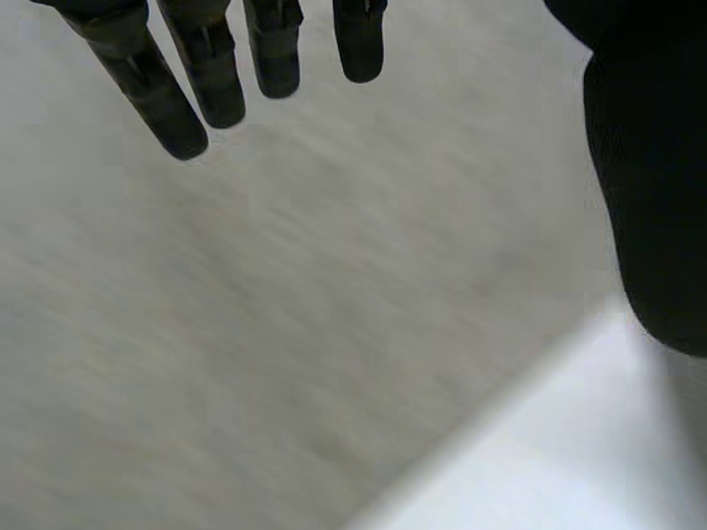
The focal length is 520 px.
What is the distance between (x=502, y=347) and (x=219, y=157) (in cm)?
45.3

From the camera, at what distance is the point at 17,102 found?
512 millimetres

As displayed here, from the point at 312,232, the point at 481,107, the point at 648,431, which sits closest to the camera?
the point at 648,431

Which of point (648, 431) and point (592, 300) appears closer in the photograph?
point (648, 431)

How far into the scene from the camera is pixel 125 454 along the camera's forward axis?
51.3 centimetres

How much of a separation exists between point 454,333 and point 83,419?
0.445 m

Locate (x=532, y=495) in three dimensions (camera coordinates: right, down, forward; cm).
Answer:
(17.6, 22.7, 49.1)

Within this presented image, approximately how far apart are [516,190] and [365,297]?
0.995ft

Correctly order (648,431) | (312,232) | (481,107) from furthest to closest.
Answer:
(481,107) > (312,232) > (648,431)

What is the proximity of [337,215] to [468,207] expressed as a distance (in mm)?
202

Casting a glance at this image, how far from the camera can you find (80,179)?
52.6 cm

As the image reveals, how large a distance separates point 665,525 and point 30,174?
2.087ft

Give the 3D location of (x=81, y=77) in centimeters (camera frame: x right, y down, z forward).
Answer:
(-27.7, -19.1, 53.7)

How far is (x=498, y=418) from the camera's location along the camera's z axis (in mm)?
676

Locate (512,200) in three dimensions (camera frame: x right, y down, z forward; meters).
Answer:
(0.238, -0.096, 0.761)

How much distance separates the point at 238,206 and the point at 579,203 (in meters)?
0.548

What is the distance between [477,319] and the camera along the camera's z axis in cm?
70.9

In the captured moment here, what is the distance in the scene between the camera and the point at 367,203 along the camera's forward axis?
2.167 feet

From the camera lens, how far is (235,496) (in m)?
0.548

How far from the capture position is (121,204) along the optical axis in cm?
53.8

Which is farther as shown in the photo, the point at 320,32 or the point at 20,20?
the point at 320,32

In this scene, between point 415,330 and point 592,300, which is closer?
point 415,330

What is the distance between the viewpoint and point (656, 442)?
470 millimetres
